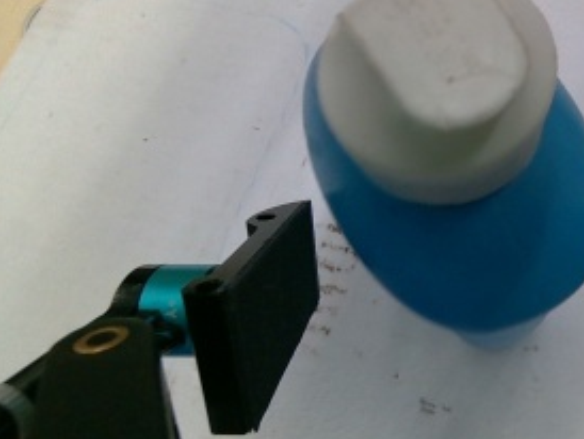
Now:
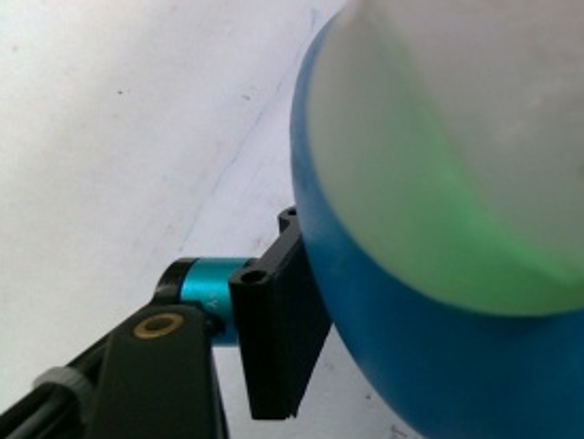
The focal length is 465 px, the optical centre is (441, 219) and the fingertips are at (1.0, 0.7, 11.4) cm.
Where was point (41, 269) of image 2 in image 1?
[96, 302]
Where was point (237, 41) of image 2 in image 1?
[242, 81]
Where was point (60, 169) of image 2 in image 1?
[102, 213]
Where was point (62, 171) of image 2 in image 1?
[105, 215]
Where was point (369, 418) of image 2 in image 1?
[399, 395]
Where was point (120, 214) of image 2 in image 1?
[159, 245]
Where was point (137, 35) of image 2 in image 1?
[154, 87]
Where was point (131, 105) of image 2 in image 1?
[156, 149]
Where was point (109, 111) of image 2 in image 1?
[139, 157]
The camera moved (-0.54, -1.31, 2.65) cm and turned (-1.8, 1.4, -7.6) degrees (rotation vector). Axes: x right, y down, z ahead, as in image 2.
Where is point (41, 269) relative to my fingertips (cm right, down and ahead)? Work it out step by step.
In image 1: (96, 302)
Lens distortion: small
Without the rotation = (96, 302) rotated by (1.8, -1.4, 7.6) degrees = (72, 241)
Shift in x = 72 - 41 = 31 px
Pixels from centre = 72 - 441 = -369 px
Depth = (focal length * move right - pixels from centre * move ahead) / shift = (465 * (-0.54) - (-369) * 2.65) / 31 = (-251.1 - (-977.85)) / 31 = 726.75 / 31 = 23.4 cm
Right of the camera ≈ -20.4 cm
Down from the camera ≈ 2.6 cm
Offset = (right, down, depth) - fingertips = (-20.4, 2.6, 23.4) - (1.0, 0.7, 11.4) = (-21.4, 1.9, 12.0) cm
Would closing now pinch that exact spot? no
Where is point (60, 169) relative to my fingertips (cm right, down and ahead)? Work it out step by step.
In image 1: (102, 213)
Lens distortion: small
Without the rotation = (102, 213) rotated by (1.8, -1.4, 7.6) degrees = (88, 152)
Shift in x = 88 - 60 = 28 px
Pixels from centre = 88 - 441 = -353 px
Depth = (focal length * move right - pixels from centre * move ahead) / shift = (465 * (-0.54) - (-353) * 2.65) / 28 = (-251.1 - (-935.45)) / 28 = 684.35 / 28 = 24.4 cm
Right of the camera ≈ -20.3 cm
Down from the camera ≈ -2.7 cm
Offset = (right, down, depth) - fingertips = (-20.3, -2.7, 24.4) - (1.0, 0.7, 11.4) = (-21.3, -3.4, 13.0) cm
Would closing now pinch that exact spot? no
